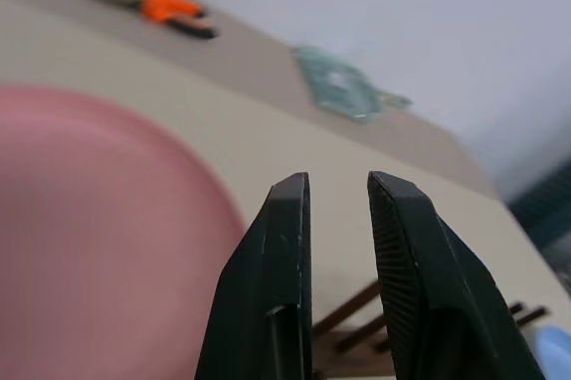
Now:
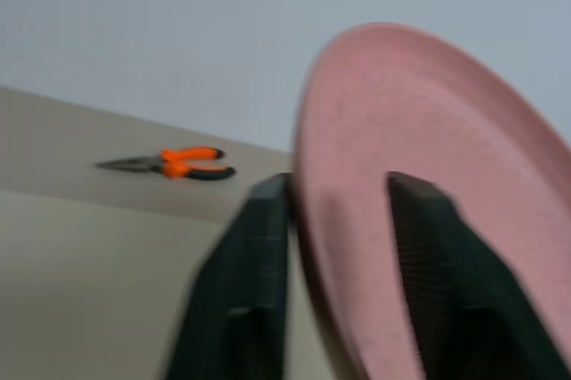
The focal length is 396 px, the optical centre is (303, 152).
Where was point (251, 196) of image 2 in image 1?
on the gripper
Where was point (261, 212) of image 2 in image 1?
on the gripper
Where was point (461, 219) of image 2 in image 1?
on the gripper
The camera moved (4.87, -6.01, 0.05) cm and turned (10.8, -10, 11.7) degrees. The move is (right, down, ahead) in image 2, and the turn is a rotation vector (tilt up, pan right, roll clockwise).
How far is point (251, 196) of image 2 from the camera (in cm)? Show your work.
Match in image 1: it moves with the camera, so can't triangulate
Estimated depth ≈ 8.3 cm
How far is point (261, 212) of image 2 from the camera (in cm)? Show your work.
Match in image 1: it moves with the camera, so can't triangulate
Estimated depth ≈ 7.8 cm
